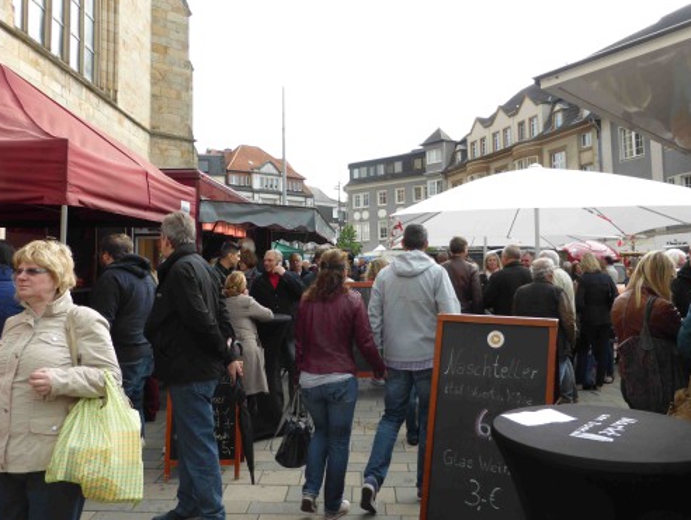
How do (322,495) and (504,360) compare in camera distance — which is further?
(322,495)

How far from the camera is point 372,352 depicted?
3.97 meters

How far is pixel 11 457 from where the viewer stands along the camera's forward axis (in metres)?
2.39

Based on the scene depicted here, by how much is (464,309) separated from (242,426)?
4.22 m

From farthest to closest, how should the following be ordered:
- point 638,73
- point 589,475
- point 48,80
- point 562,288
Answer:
point 48,80 → point 562,288 → point 638,73 → point 589,475

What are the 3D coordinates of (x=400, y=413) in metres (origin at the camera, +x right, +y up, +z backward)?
(0.38, -1.06, -4.17)

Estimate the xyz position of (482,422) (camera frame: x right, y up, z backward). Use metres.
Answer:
(0.79, -0.94, -3.50)

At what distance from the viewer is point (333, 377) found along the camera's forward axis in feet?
12.7

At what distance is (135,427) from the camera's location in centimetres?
250

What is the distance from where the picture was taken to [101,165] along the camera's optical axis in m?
4.67

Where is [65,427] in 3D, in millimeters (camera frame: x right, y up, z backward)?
(-1111, -664, -2400)

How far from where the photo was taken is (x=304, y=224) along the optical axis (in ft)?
32.0

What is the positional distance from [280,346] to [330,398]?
2096 millimetres

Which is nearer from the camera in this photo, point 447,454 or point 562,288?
point 447,454

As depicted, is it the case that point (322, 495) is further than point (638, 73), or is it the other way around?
point (322, 495)

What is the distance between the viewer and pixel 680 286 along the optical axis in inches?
178

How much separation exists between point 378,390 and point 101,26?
35.4ft

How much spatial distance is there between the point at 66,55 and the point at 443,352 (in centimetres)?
1166

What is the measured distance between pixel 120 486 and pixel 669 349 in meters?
3.32

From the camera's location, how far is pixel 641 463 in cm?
184

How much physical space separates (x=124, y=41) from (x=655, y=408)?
14.3 meters

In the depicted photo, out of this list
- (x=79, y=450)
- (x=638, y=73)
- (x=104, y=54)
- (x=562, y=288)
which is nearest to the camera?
(x=79, y=450)

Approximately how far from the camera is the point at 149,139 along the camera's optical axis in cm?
1685
